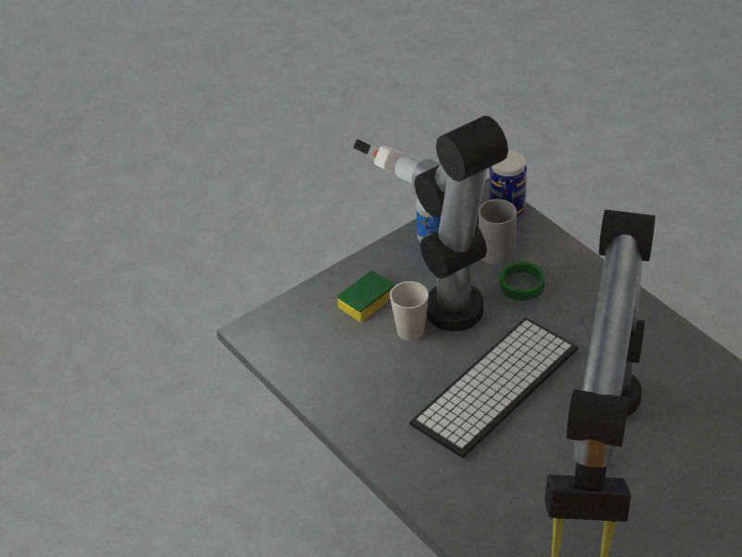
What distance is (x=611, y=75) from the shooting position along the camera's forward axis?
489.8 cm

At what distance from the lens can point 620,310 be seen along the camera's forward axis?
2.486 m

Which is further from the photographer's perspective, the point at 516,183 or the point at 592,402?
the point at 516,183

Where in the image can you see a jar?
(509, 181)

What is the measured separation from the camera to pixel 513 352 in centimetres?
301.8

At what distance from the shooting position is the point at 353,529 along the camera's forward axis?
365.0 cm

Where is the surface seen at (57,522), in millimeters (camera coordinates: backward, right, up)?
(-3709, -756, -588)

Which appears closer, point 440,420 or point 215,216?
point 440,420

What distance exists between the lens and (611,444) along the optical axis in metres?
2.370

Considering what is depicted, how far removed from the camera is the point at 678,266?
13.934 feet

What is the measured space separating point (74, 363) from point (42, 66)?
1.394 metres

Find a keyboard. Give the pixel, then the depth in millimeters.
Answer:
(492, 387), 2953 millimeters

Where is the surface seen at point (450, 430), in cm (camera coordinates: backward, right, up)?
(-288.1, 14.9, -28.4)

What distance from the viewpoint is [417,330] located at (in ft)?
10.027

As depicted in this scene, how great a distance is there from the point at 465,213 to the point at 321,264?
4.899 ft

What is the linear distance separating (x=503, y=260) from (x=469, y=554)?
2.453 ft

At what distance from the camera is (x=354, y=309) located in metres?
3.111

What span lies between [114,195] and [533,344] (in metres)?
1.937

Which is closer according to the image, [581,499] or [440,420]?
[581,499]
